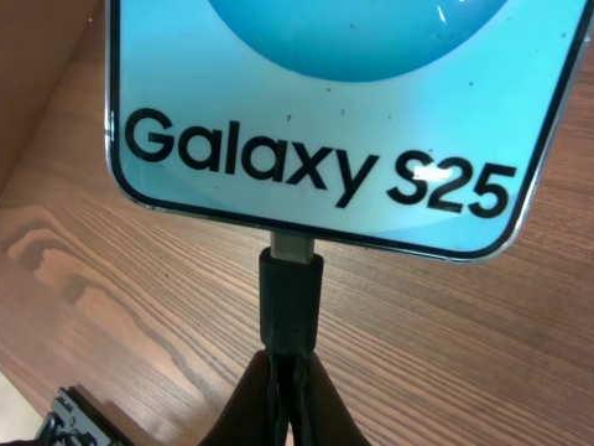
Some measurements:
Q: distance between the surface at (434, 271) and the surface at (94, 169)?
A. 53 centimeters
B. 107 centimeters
A.
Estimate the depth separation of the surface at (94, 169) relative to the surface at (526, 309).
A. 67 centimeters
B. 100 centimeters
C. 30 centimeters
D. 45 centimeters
C.
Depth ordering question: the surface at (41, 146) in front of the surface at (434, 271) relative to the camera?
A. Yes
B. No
B.
